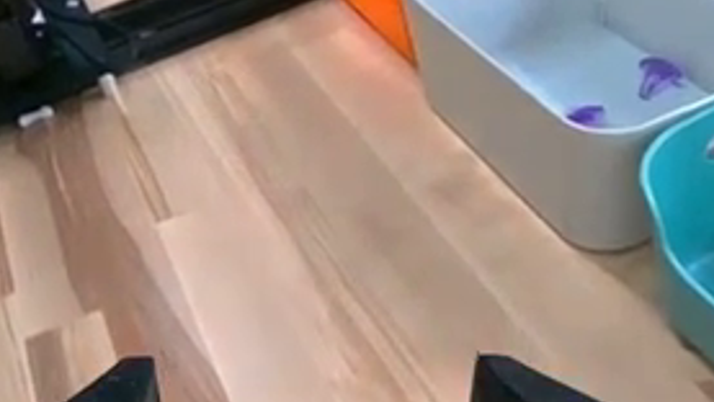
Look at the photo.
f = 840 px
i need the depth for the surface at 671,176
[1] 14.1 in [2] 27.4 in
1
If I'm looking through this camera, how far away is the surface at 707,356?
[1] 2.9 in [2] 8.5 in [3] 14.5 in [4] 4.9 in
3
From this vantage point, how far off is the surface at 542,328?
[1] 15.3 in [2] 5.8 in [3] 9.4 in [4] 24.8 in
1
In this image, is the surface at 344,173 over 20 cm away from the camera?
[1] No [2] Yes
2
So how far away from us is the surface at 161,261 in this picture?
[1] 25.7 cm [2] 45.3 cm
2
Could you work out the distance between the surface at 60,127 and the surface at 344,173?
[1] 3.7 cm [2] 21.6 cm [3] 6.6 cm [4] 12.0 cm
2
